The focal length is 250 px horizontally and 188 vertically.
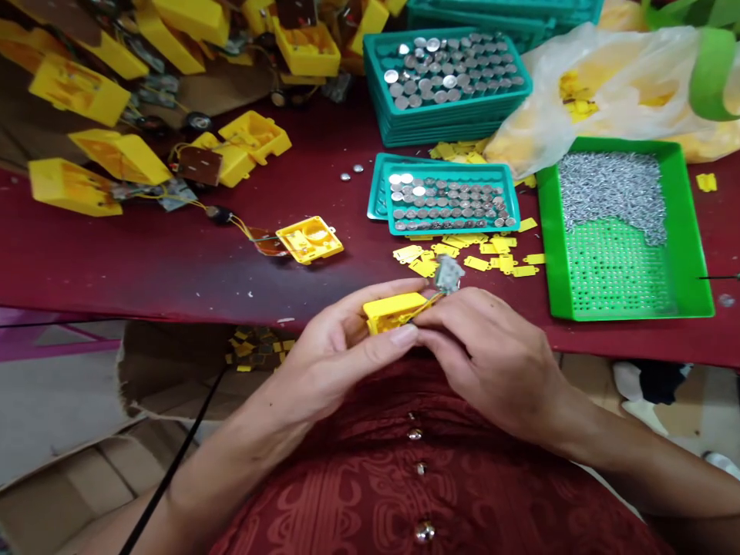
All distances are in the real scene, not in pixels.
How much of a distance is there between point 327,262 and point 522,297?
0.21 meters

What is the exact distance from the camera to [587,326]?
9.12 inches

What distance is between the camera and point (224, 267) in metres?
0.26

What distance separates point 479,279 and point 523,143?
181mm

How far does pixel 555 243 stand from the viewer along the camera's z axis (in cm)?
22.6

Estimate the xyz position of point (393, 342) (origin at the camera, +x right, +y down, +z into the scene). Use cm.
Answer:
(1.3, 4.6, 13.3)

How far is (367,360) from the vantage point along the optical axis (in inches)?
5.02

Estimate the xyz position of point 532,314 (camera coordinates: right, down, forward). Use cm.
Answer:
(17.0, 5.1, 23.8)

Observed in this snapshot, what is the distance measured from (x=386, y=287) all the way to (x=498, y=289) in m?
0.14

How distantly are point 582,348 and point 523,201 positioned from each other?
21.8cm

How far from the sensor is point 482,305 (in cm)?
13.9

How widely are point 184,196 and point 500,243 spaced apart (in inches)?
12.24

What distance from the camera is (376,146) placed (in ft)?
0.88

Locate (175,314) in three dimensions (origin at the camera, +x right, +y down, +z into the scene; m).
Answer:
(-0.177, 0.046, 0.255)

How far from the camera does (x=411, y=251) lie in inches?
9.73

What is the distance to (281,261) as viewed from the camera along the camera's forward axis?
10.04 inches

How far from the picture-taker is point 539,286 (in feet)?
0.79

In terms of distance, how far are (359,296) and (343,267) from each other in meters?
0.09
